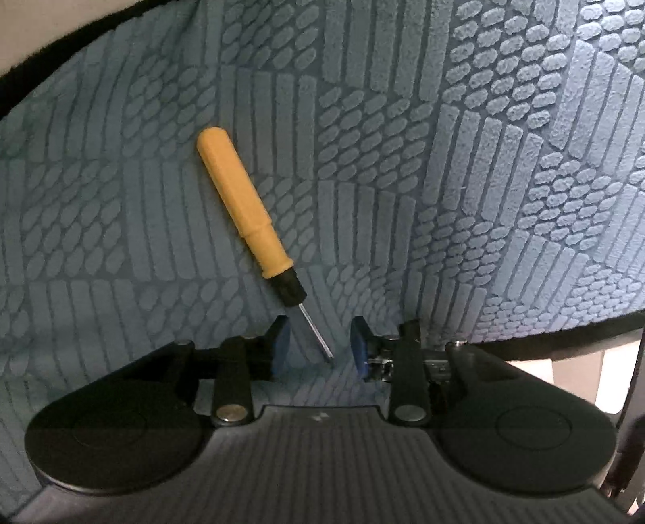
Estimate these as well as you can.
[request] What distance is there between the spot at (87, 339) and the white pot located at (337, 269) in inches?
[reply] Not in this picture.
[request] Distance of the blue textured fabric located at (443, 181) from the lens in inches?
[reply] About 6.2 inches.
[request] Find the yellow-handled screwdriver. Give the pixel, then the depth in inches.
[reply] (250, 219), 6.0 inches
